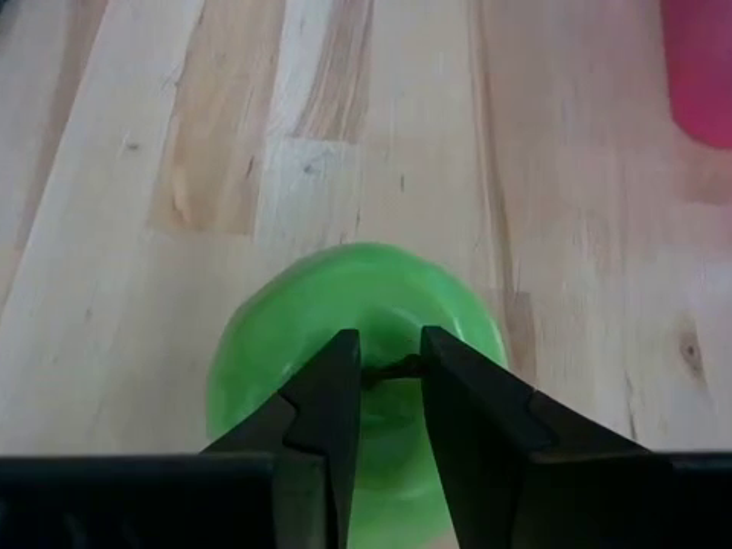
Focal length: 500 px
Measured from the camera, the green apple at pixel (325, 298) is 0.112 m away.
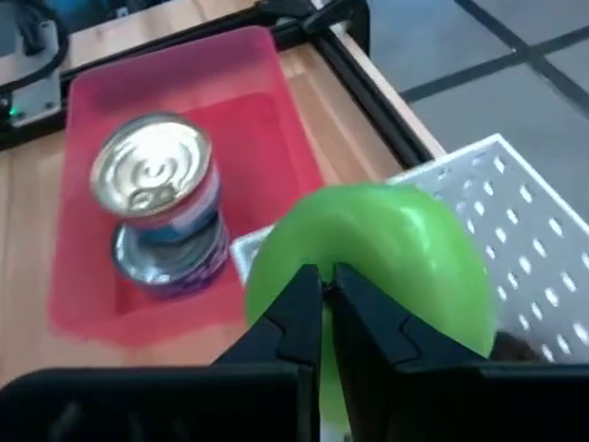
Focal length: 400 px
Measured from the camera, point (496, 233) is 0.223 m away.
